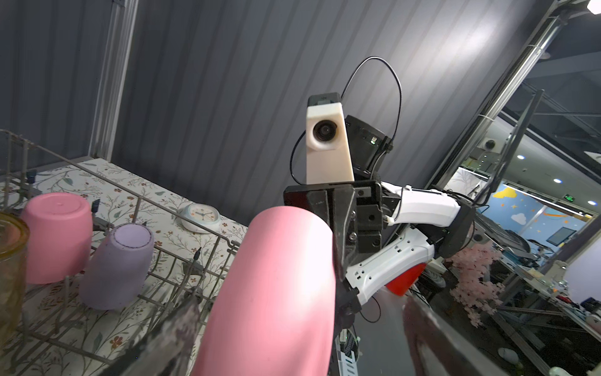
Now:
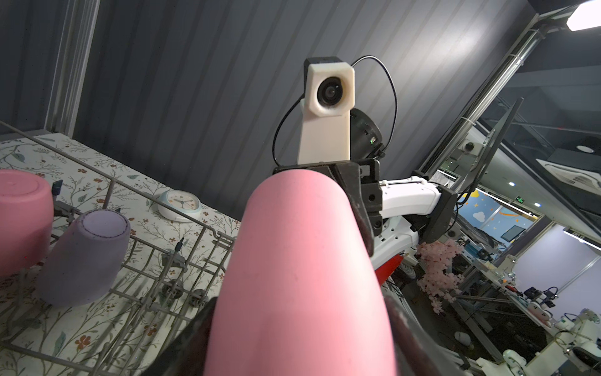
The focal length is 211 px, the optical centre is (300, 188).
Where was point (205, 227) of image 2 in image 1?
[219, 238]
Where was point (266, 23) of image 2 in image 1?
[273, 44]
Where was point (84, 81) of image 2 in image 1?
[119, 112]
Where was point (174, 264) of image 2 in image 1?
[193, 272]
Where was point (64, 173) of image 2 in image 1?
[103, 193]
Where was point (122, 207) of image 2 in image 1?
[150, 221]
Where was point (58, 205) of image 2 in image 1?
[97, 221]
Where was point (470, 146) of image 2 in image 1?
[491, 143]
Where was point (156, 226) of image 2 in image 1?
[180, 237]
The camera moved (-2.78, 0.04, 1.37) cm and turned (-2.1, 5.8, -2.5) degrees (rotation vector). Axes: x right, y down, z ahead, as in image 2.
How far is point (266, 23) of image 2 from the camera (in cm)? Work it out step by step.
In image 1: (273, 44)
Lens distortion: small, but non-square pixels can throw off triangulation
Estimated depth ≈ 54.4 cm
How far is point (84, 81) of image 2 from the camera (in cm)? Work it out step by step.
In image 1: (119, 112)
Lens distortion: small, but non-square pixels can throw off triangulation
Estimated depth ≈ 56.7 cm
